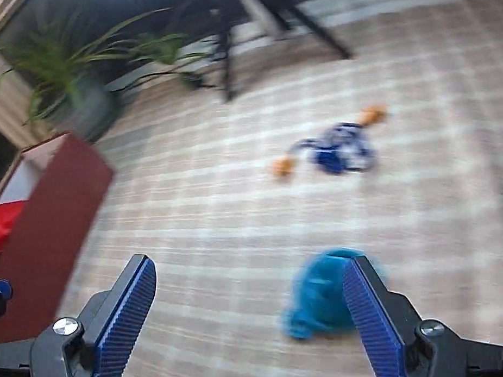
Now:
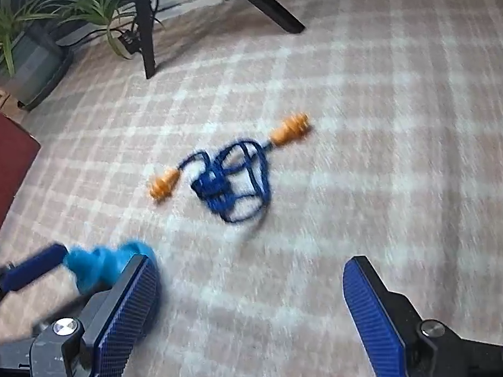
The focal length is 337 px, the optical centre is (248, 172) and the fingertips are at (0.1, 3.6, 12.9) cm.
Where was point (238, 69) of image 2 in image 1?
[312, 87]
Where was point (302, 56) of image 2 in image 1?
[360, 72]
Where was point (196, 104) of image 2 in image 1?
[286, 113]
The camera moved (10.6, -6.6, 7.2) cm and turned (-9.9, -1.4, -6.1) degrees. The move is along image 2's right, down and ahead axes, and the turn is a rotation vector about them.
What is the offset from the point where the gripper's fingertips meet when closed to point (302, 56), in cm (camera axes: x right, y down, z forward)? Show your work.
Match in image 1: (360, 72)
Lens distortion: too large to triangulate
Depth ~ 25.5 cm
Right of the camera ~ 4.4 cm
Down from the camera ~ -9.3 cm
From the fingertips = (right, down, depth) - fingertips = (4.4, -9.3, 25.5) - (0.1, 3.6, 12.9) = (4.3, -12.9, 12.6) cm
Is that point where the fingertips would close? no
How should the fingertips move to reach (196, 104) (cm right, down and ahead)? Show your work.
Match in image 1: (286, 113)
Lens distortion: small
Without the rotation = (286, 113) rotated by (9.9, 1.4, 6.1) degrees = (306, 55)
Disparity in x = 306 - 196 = 110 px
Pixels from centre = 306 - 248 = 58 px
Depth = (focal length * move right - pixels from centre * move ahead) / disparity = (337 * 10.6 - 58 * 7.2) / 110 = (3572.2 - 417.6) / 110 = 3154.6 / 110 = 28.7 cm
Right of the camera ~ -4.5 cm
Down from the camera ~ -6.0 cm
From the fingertips = (right, down, depth) - fingertips = (-4.5, -6.0, 28.7) - (0.1, 3.6, 12.9) = (-4.6, -9.6, 15.8) cm
Is that point where the fingertips would close? no
